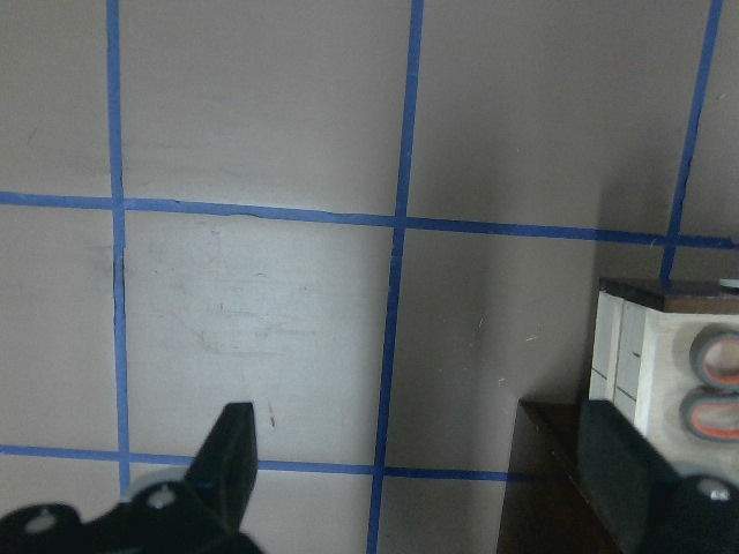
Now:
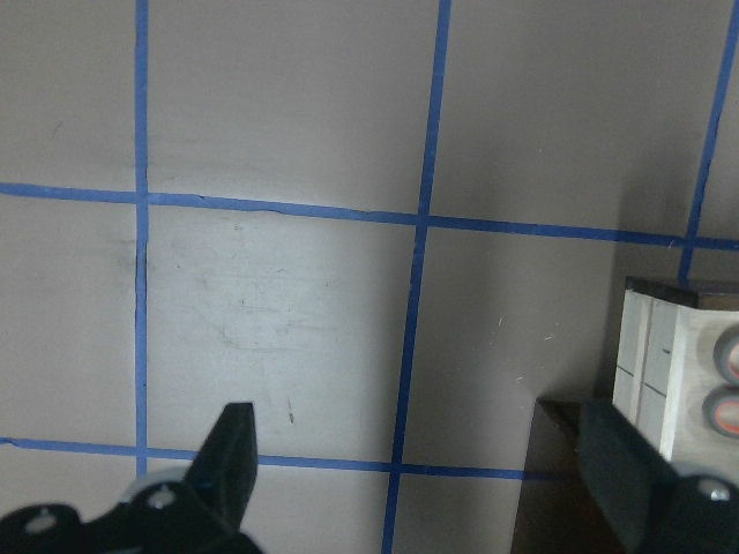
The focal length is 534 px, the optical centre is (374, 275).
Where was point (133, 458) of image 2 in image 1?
[116, 463]
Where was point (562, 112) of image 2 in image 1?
[540, 111]
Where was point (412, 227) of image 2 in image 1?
[390, 229]
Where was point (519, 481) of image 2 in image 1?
[502, 483]
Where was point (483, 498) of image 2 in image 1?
[467, 500]
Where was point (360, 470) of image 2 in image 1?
[343, 473]
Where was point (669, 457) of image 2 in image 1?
hidden
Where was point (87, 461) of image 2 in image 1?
[70, 466]
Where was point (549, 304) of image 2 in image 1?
[529, 304]
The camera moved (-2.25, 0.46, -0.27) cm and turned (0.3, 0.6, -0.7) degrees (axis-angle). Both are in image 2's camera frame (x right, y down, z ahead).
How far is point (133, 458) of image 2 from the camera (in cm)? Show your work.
In image 1: (116, 463)
Lens distortion: small
With the camera's turn undone = (116, 463) rotated by (-0.3, -0.6, 0.7) degrees = (106, 464)
Disparity in x = 106 - 133 = -27 px
Pixels from centre = 106 - 374 = -268 px
Depth = (focal length × move right - pixels from centre × move ahead) / disparity = (534 × (-2.25) - (-268) × (-0.27)) / (-27) = (-1201.5 - 72.36) / (-27) = -1273.86 / (-27) = 47.2 cm
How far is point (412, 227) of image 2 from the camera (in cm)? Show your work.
In image 1: (390, 229)
Lens distortion: small
With the camera's turn undone = (390, 229) rotated by (-0.3, -0.6, 0.7) degrees = (385, 232)
Disparity in x = 385 - 412 = -27 px
Pixels from centre = 385 - 374 = 11 px
Depth = (focal length × move right - pixels from centre × move ahead) / disparity = (534 × (-2.25) - 11 × (-0.27)) / (-27) = (-1201.5 - (-2.97)) / (-27) = -1198.53 / (-27) = 44.4 cm
